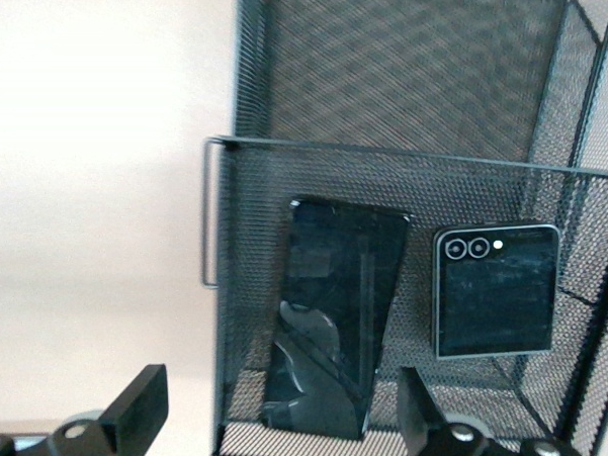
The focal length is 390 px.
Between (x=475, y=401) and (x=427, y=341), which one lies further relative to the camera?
(x=475, y=401)

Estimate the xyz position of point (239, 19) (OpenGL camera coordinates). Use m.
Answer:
(-0.034, 0.108, -0.205)

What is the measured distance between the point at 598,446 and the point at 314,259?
0.220 m

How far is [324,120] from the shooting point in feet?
1.120

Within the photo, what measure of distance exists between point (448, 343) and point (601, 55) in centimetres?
23.0

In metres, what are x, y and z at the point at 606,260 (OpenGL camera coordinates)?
(0.192, -0.021, -0.242)

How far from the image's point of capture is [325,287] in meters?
0.239

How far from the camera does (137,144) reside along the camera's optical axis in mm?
350

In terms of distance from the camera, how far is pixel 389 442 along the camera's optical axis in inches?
10.10

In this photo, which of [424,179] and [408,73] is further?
[408,73]

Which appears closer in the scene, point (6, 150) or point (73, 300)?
point (6, 150)

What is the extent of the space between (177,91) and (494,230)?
0.900 feet

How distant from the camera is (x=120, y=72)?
0.336 meters

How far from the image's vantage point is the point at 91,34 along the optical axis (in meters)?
0.330

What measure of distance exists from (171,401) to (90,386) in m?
0.086

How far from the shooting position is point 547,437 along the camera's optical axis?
0.906ft

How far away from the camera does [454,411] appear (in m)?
0.309

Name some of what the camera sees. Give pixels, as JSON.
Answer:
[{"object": "black wire-mesh basket", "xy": [391, 192]}]
